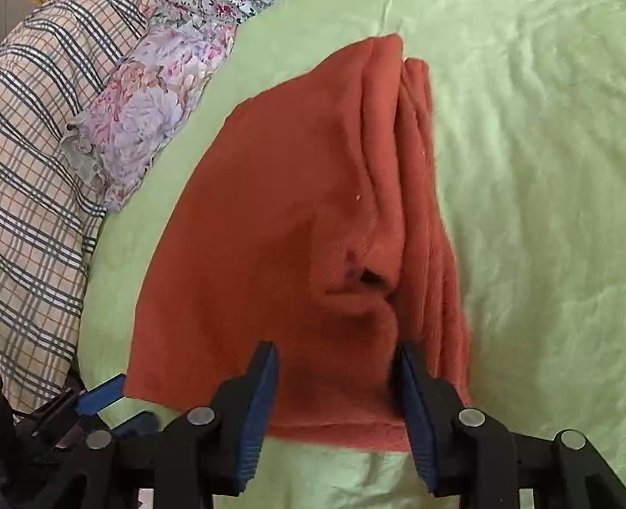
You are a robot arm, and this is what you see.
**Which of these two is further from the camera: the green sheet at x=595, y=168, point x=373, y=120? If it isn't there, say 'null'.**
Point x=373, y=120.

